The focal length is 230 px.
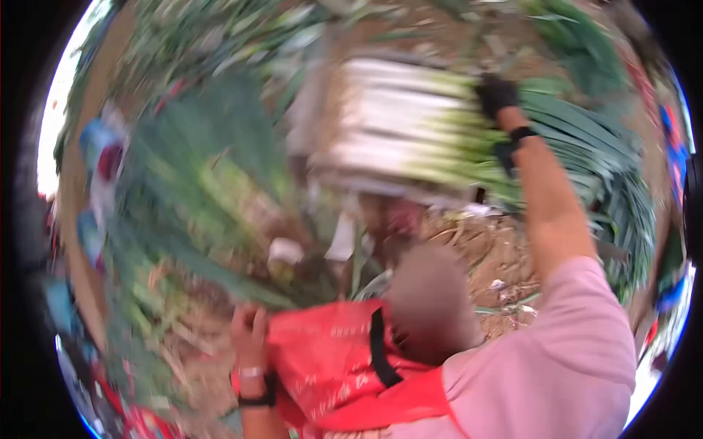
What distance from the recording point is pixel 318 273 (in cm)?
64.9

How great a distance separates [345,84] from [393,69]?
107mm

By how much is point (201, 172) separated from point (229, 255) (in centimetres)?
28.7

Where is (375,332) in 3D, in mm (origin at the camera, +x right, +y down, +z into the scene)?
(33, 236, 394)

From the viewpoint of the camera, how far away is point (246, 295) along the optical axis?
2.224 ft

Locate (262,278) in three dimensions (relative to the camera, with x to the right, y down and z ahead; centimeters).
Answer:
(-30.6, 21.1, 64.7)

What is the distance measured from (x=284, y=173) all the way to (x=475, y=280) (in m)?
0.738

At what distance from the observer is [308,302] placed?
2.108 ft

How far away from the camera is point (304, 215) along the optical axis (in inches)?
25.49

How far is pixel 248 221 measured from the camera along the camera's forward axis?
1.986 ft

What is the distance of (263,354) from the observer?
0.971ft

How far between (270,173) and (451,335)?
2.089 feet

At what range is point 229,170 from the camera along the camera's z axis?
24.65 inches

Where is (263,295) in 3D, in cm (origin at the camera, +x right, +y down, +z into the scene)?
(-31.5, 27.6, 66.4)

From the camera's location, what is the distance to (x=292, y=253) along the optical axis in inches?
23.79

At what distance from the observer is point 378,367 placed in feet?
0.947

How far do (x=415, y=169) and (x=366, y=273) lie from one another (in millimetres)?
344
